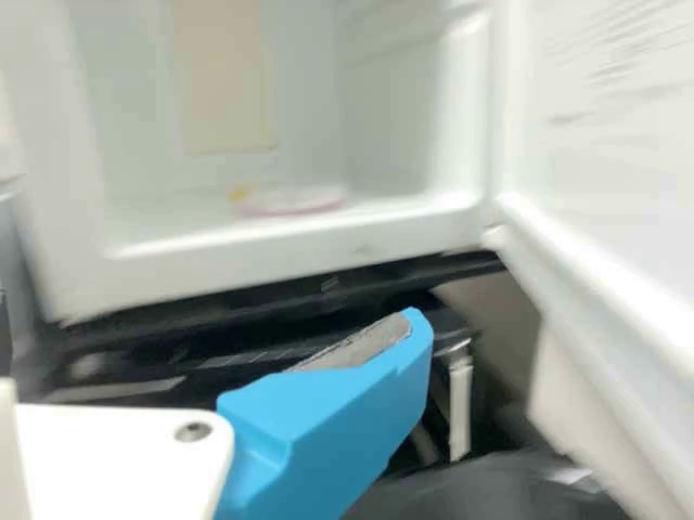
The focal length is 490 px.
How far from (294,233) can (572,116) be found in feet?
0.60

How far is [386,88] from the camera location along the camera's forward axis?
497 mm

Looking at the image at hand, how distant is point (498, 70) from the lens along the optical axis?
13.92 inches

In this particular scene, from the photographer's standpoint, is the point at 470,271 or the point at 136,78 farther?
the point at 136,78

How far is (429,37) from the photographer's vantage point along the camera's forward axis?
0.42 m

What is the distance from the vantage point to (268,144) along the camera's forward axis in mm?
580

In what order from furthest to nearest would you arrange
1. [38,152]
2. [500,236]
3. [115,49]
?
1. [115,49]
2. [500,236]
3. [38,152]

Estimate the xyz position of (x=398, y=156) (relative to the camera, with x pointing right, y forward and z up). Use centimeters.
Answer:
(5.2, 49.2, 10.3)

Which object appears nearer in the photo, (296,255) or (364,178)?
(296,255)

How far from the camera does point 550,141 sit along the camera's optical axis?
0.31 meters

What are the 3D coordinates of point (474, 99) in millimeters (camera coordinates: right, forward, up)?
(96, 371, 121)

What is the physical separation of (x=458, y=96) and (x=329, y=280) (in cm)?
17.9

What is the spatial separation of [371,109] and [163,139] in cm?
23.4

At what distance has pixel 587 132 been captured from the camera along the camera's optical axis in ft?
0.90

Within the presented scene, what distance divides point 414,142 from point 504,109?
115 mm

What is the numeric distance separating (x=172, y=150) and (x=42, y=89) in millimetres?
298

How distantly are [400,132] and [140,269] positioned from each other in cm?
28.9

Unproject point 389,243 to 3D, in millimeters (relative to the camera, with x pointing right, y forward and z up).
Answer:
(31, 355, 12)

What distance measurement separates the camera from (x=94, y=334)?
0.982 ft

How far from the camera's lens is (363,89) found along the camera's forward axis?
21.39 inches

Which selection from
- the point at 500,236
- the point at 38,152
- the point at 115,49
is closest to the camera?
the point at 38,152

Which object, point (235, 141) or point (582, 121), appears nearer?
point (582, 121)

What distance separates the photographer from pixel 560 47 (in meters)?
0.30
